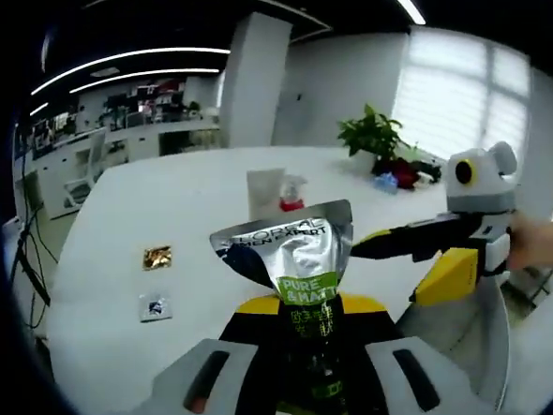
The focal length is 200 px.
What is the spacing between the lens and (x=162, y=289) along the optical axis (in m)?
0.28

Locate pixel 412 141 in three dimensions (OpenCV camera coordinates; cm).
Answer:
(153.8, -77.6, 179.9)

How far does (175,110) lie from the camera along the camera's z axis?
310.1cm

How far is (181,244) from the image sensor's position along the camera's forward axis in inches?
15.34

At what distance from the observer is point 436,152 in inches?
62.76

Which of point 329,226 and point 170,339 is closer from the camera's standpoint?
point 329,226

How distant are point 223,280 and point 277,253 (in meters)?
0.24

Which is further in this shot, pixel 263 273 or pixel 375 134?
pixel 375 134

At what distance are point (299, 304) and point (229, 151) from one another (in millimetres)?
1139

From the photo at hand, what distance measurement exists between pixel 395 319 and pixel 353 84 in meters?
2.83

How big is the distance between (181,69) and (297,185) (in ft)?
21.78

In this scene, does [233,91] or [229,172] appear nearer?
[229,172]

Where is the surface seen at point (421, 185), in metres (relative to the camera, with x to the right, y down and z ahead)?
(0.852, -0.140, 0.947)

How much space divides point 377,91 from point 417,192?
184.7 cm

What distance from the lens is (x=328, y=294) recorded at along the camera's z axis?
10.0cm

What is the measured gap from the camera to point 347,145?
0.96m

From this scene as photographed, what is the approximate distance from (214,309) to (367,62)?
296.2 centimetres

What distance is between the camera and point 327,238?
0.12 meters

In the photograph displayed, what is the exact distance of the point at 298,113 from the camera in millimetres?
3102

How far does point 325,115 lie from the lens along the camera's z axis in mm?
2696

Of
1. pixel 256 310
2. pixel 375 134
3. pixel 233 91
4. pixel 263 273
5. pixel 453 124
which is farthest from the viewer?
pixel 233 91

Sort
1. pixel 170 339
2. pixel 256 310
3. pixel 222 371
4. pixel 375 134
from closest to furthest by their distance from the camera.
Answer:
pixel 222 371, pixel 256 310, pixel 170 339, pixel 375 134

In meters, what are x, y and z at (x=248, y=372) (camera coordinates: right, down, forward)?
(-0.011, 0.053, 0.048)
